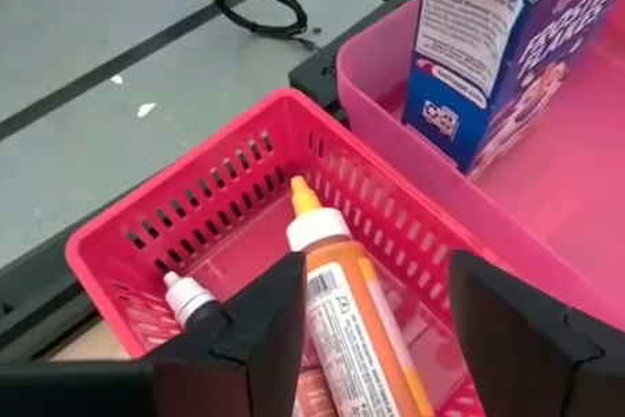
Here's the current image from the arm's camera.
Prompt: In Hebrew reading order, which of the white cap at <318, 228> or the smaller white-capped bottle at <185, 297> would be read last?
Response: the smaller white-capped bottle

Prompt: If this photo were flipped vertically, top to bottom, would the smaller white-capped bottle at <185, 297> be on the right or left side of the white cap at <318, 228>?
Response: left

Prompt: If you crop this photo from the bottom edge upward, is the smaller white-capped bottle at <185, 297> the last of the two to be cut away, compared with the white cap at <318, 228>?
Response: no

